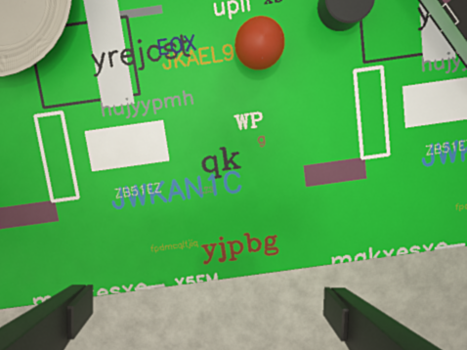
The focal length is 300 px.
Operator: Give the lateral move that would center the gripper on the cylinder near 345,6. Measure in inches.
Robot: right by 4.5
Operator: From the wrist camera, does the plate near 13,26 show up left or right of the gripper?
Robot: left
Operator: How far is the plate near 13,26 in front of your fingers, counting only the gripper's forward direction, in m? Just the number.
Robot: 0.188
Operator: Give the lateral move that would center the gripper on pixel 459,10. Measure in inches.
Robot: right by 8.5
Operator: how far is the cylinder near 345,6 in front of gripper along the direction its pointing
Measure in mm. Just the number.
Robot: 166
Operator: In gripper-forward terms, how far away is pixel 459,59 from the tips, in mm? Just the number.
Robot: 188
